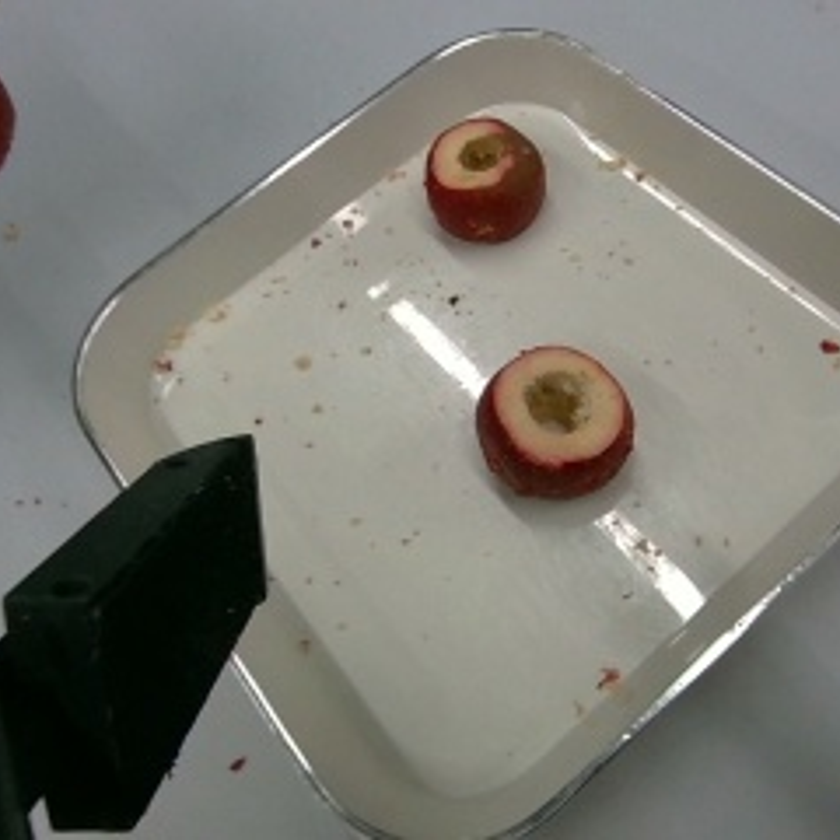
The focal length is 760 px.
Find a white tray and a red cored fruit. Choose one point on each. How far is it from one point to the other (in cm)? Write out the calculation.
White tray: pixel (484, 624), depth ≈ 15.2 cm
Red cored fruit: pixel (551, 418), depth ≈ 14.8 cm
Difference in the image plane ≈ 4.3 cm
Depth difference = 15.2 - 14.8 = 0.4 cm
Distance = sqrt(difference in the image plane^2 + depth difference^2) = sqrt(4.3^2 + 0.4^2) = 4.3 cm
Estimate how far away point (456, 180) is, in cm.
17.6
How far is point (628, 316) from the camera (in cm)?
17.5
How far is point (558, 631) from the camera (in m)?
0.15
